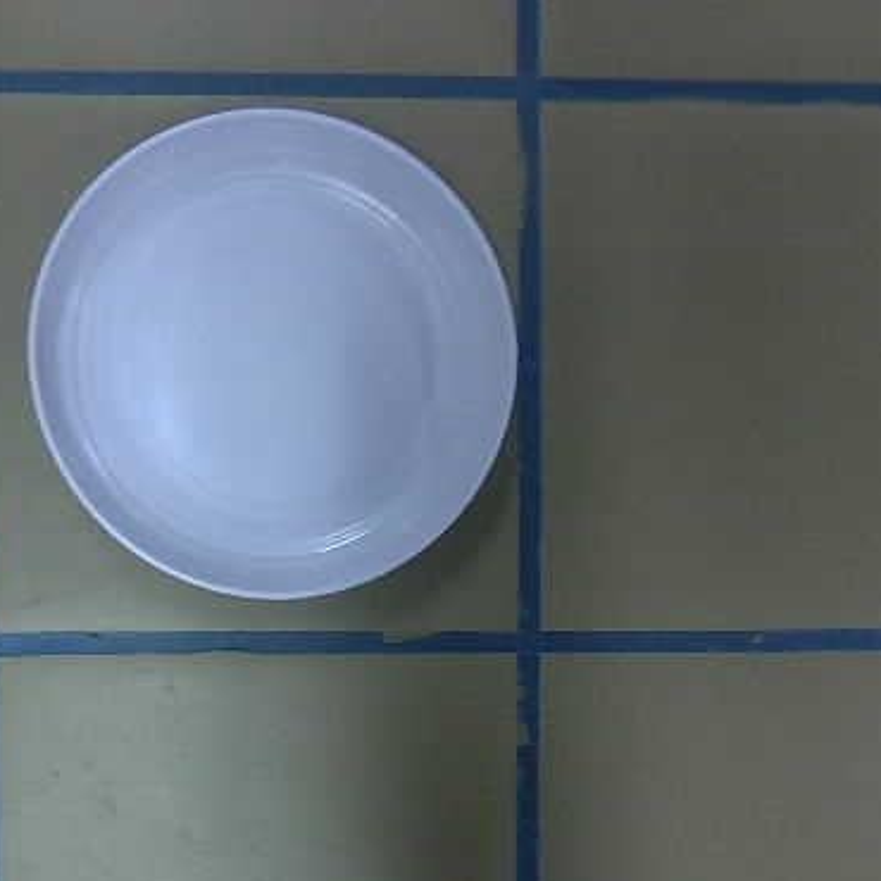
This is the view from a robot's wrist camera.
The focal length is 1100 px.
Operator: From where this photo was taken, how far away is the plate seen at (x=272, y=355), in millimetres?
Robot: Roughly 475 millimetres.
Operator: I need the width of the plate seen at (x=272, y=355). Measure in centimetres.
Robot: I'd put it at 20.2 centimetres.
